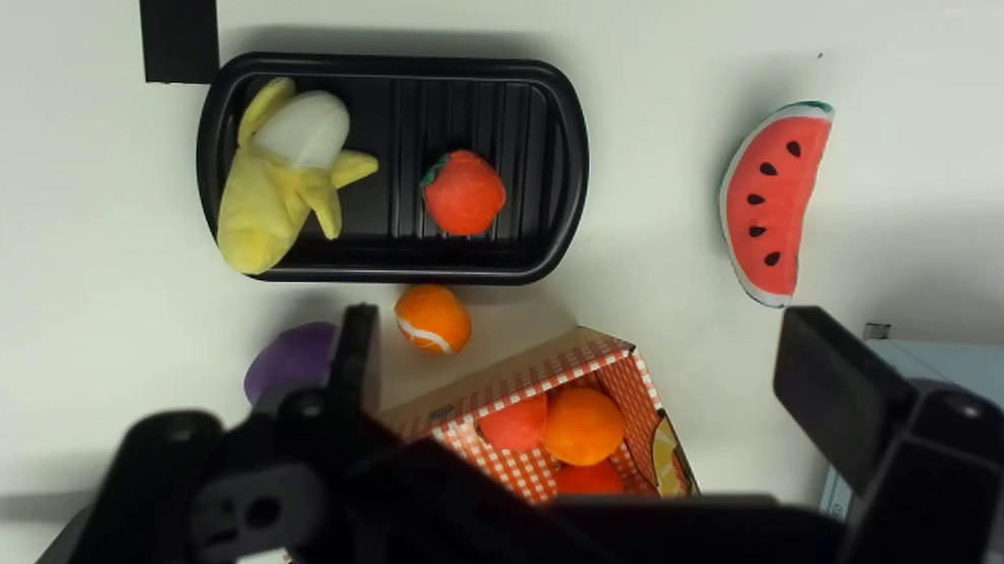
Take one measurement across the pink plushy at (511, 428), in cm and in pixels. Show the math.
Real span: about 4.6 cm
Edges: (484, 438), (546, 417)
Span in pixels = sqrt((546 - 484)^2 + (438 - 417)^2) = 65 px
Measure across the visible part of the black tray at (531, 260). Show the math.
Real span: about 15.4 cm
Edges: (389, 283), (394, 55)
Span in pixels = sqrt((394 - 389)^2 + (283 - 55)^2) = 228 px
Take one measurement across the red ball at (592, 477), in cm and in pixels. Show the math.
Real span: about 4.6 cm
Edges: (555, 479), (619, 477)
Span in pixels = sqrt((619 - 555)^2 + (479 - 477)^2) = 64 px
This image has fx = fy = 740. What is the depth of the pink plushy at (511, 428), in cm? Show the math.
Distance = focal length * real span / span in pixels = 740 * 4.6 / 65 = 52.4 cm
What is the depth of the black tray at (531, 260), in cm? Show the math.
Distance = focal length * real span / span in pixels = 740 * 15.4 / 228 = 50.0 cm
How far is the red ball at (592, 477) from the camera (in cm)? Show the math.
Distance = focal length * real span / span in pixels = 740 * 4.6 / 64 = 53.2 cm
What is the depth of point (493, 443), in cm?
52.1
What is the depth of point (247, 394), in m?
0.514
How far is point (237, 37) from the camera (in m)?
0.488
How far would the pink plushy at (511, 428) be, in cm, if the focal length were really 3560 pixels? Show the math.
Distance = focal length * real span / span in pixels = 3560 * 4.6 / 65 = 251.9 cm
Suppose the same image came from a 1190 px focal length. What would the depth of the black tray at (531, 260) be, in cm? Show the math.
Distance = focal length * real span / span in pixels = 1190 * 15.4 / 228 = 80.4 cm
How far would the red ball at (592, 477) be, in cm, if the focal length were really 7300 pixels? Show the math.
Distance = focal length * real span / span in pixels = 7300 * 4.6 / 64 = 524.7 cm
